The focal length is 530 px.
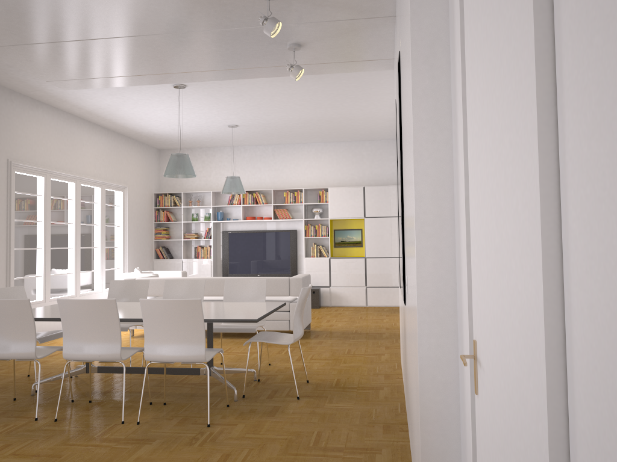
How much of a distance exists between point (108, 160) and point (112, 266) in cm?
198

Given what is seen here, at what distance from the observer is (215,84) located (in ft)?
23.9

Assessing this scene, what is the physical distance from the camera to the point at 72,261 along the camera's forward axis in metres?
8.76

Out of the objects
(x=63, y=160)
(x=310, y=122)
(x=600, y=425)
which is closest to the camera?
(x=600, y=425)

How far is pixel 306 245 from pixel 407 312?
8.00 metres

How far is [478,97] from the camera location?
1.47 m

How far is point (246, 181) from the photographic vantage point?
11.8m

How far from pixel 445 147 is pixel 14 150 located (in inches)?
275

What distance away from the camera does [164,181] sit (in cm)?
1211

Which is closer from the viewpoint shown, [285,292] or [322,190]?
[285,292]

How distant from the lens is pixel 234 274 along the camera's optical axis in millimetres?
11610

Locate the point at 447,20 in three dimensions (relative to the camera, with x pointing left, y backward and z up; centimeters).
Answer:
(-59, -226, 85)

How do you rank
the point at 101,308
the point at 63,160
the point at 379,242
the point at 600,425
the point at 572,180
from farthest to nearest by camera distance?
the point at 379,242 > the point at 63,160 > the point at 101,308 > the point at 572,180 > the point at 600,425

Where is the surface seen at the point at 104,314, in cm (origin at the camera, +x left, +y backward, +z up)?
(152, -398, -71)

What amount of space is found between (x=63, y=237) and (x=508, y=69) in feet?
28.3

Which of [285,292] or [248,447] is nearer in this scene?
[248,447]

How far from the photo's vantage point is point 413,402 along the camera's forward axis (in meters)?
2.77

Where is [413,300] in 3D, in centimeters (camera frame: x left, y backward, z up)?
(-49, -251, -38)

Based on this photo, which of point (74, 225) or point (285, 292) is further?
point (74, 225)

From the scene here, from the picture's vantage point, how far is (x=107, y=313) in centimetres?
398

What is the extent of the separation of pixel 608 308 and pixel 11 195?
7937 mm

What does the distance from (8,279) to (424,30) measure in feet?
22.6

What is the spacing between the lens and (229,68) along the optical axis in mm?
6079
